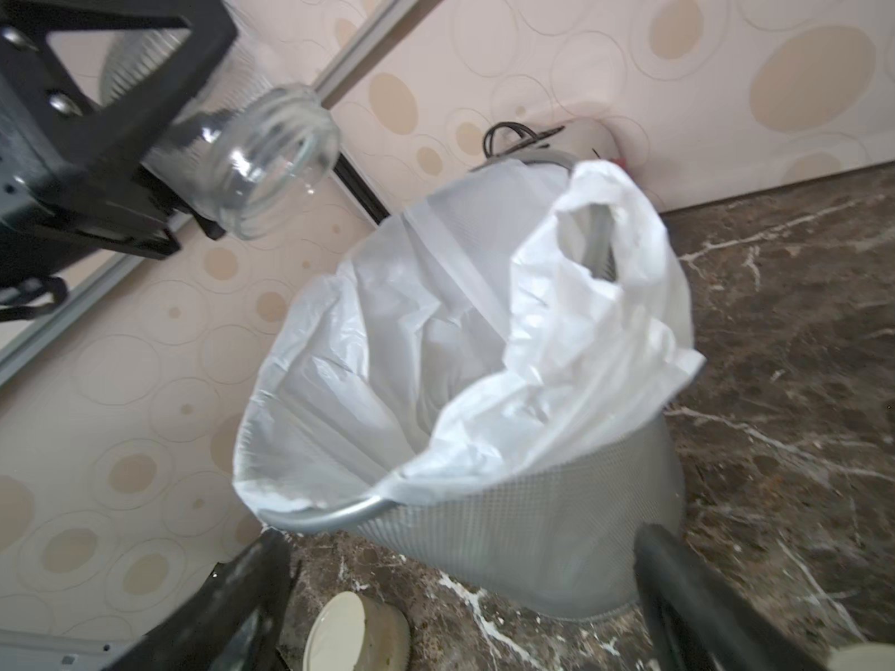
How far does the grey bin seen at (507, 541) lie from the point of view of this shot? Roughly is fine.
About 210 millimetres.
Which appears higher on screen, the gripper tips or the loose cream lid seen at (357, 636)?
The gripper tips.
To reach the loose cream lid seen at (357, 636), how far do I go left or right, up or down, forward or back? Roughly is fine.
Left 99 millimetres; down 301 millimetres; forward 131 millimetres.
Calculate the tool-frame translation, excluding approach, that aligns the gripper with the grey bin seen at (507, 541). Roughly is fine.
Right 24 millimetres; down 103 millimetres.
